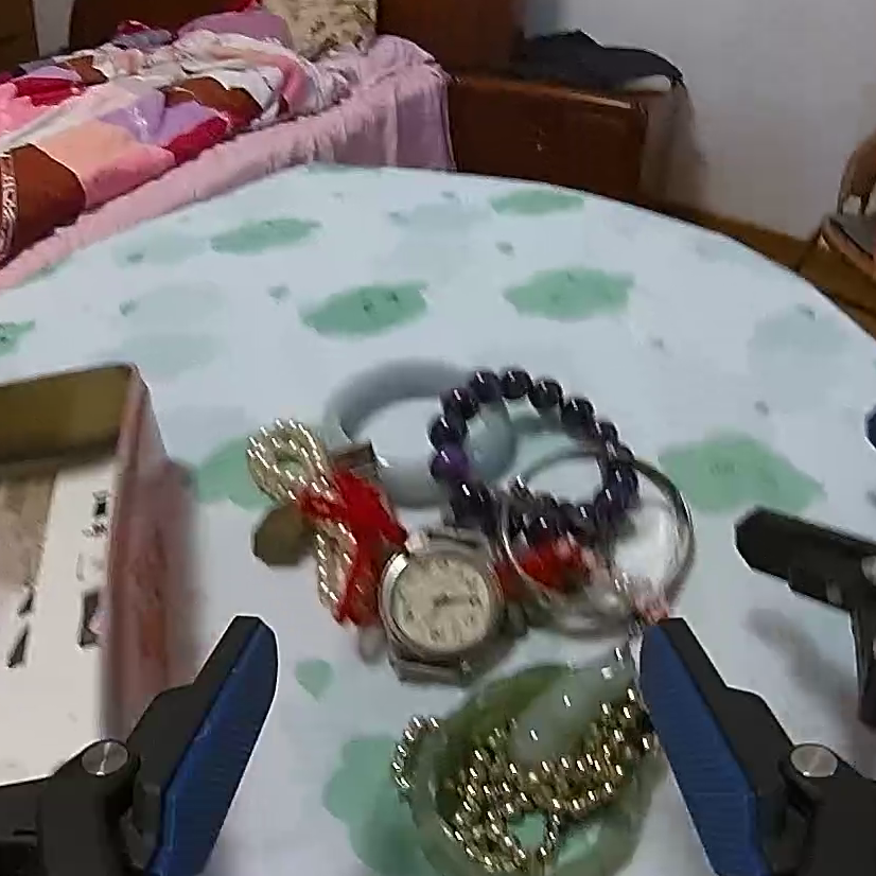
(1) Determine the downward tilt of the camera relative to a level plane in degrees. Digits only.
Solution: 42
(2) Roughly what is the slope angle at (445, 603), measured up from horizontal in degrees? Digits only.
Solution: 22
